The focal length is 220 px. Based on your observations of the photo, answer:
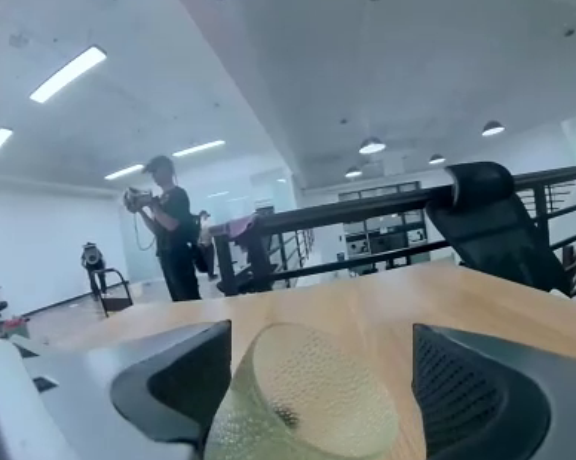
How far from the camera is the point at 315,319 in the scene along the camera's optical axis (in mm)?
485

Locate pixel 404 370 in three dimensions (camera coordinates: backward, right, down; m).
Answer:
(-0.250, 0.150, 0.193)

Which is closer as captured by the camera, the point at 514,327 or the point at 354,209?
the point at 514,327

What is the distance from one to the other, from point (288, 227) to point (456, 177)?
2.121 ft

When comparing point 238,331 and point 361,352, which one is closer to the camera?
point 361,352

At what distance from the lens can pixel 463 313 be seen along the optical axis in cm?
32.5

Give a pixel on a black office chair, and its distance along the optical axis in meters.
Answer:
(498, 215), 0.608 meters

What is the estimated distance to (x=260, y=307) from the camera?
2.070 ft

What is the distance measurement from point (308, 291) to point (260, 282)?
0.29 m

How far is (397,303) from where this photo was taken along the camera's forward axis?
46.0 centimetres

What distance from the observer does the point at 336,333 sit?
1.322 ft

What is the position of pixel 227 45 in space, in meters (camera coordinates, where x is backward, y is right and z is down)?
(-1.225, -0.443, -1.216)

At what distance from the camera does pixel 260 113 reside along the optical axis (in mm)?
2283

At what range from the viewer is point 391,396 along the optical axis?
21.4 centimetres

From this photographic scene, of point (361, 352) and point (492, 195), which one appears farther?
point (492, 195)

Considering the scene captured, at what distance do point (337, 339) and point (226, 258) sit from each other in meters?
0.68

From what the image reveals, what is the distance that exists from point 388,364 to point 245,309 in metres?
0.45

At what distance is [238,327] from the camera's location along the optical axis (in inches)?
20.56

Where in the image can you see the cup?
(291,416)
